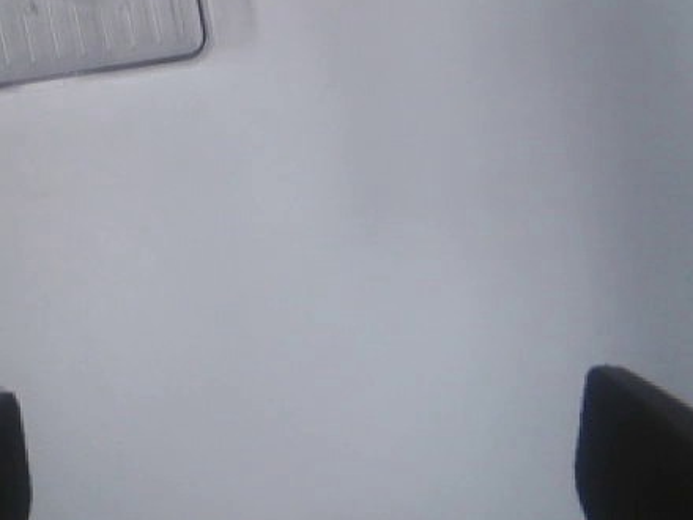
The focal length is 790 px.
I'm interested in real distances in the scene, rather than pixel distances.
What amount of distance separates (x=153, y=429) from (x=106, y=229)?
9.5cm

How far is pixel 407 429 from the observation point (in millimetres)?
369

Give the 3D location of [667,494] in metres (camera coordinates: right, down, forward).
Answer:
(0.038, 0.028, 0.099)

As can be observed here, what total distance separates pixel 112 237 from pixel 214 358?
72 millimetres

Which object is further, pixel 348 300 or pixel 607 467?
pixel 348 300

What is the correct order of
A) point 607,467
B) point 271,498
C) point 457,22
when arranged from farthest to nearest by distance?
1. point 271,498
2. point 457,22
3. point 607,467

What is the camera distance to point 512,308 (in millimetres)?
365

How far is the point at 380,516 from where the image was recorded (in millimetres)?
374

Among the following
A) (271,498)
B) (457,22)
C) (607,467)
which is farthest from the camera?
(271,498)

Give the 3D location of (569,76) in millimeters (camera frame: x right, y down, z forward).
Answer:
(97, -81, 353)

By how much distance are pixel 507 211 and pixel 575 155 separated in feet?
0.13

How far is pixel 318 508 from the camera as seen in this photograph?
0.37 meters

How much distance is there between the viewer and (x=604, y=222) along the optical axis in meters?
0.36

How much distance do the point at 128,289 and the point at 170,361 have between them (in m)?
0.04

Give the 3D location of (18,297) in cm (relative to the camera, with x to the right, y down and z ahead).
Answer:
(-14.8, 1.7, 34.9)

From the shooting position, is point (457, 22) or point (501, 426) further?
point (501, 426)

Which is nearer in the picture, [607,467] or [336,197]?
[607,467]

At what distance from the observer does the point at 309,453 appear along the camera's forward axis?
1.206 feet

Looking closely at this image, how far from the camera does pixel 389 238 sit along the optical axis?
0.36 meters

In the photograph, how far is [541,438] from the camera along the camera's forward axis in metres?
0.38

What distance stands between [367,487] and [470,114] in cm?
17.7

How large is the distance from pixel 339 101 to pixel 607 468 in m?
0.26

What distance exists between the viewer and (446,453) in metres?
0.37
